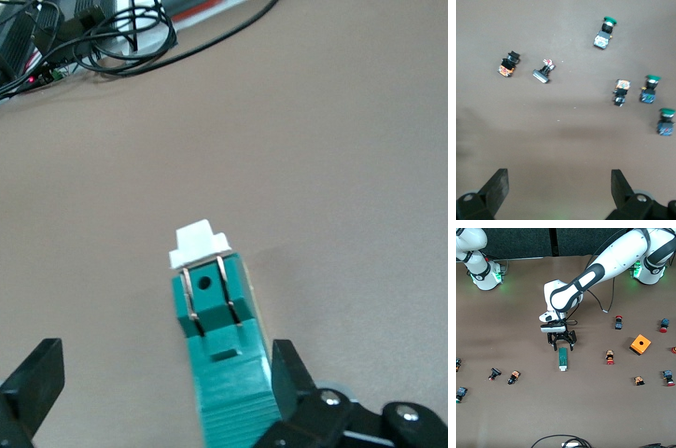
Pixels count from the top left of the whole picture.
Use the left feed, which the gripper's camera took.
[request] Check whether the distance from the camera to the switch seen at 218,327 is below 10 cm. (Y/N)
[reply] N.
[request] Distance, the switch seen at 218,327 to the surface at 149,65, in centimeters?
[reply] Close to 38.0 cm.
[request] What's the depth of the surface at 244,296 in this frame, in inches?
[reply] I'd estimate 8.0 in.
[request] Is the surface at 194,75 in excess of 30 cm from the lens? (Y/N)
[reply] Y.
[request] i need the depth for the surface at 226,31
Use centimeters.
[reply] 46.5 cm, roughly.
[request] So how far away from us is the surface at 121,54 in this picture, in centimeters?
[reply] Looks like 50.0 cm.
